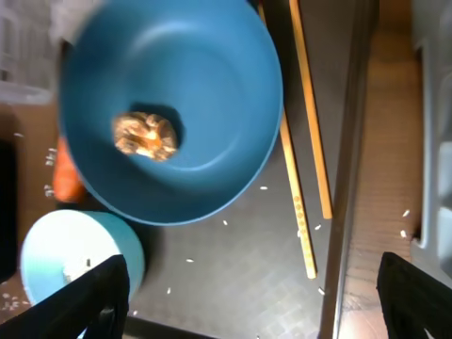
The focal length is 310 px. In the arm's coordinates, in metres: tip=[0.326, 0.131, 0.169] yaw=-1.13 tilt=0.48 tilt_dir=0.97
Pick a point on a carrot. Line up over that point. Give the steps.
Carrot: pixel (69, 189)
Spot straight below the gripper: (309, 204)
Offset right in the image: about -0.235 m
Offset up in the image: about 0.009 m
Image right, in the arm's axes = (cos(yaw), sin(yaw)) = (cos(-1.13), sin(-1.13)) = (0.427, -0.904)
Image up, in the arm's axes = (-sin(yaw), cos(yaw)) = (0.904, 0.427)
Move = offset right * image right + offset up * image up = -0.235 * (0.427, -0.904) + 0.009 * (0.904, 0.427) = (-0.092, 0.216) m
New position = tip + move = (0.326, 0.131) + (-0.092, 0.216) = (0.234, 0.347) m
Distance to move = sqrt((-0.092)^2 + 0.216^2) = 0.235 m
Lined up already (within 0.02 m)? 0.235 >= 0.02, so no
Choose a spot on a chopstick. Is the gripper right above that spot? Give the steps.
Chopstick: pixel (303, 72)
Spot straight below the gripper: (309, 204)
Offset right in the image: about -0.004 m
Offset up in the image: about 0.113 m
Image right, in the arm's axes = (cos(yaw), sin(yaw)) = (cos(-1.13), sin(-1.13)) = (0.427, -0.904)
Image up, in the arm's axes = (-sin(yaw), cos(yaw)) = (0.904, 0.427)
Move = offset right * image right + offset up * image up = -0.004 * (0.427, -0.904) + 0.113 * (0.904, 0.427) = (0.100, 0.052) m
New position = tip + move = (0.326, 0.131) + (0.100, 0.052) = (0.426, 0.183) m
Distance to move = sqrt(0.100^2 + 0.052^2) = 0.113 m
Lined up (within 0.02 m)? 0.113 >= 0.02, so no
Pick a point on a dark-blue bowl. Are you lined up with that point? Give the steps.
Dark-blue bowl: pixel (174, 57)
Spot straight below the gripper: (309, 204)
Offset right in the image: about -0.125 m
Offset up in the image: about 0.134 m
Image right, in the arm's axes = (cos(yaw), sin(yaw)) = (cos(-1.13), sin(-1.13)) = (0.427, -0.904)
Image up, in the arm's axes = (-sin(yaw), cos(yaw)) = (0.904, 0.427)
Move = offset right * image right + offset up * image up = -0.125 * (0.427, -0.904) + 0.134 * (0.904, 0.427) = (0.068, 0.170) m
New position = tip + move = (0.326, 0.131) + (0.068, 0.170) = (0.394, 0.301) m
Distance to move = sqrt(0.068^2 + 0.170^2) = 0.183 m
Lined up (within 0.02 m)? 0.183 >= 0.02, so no
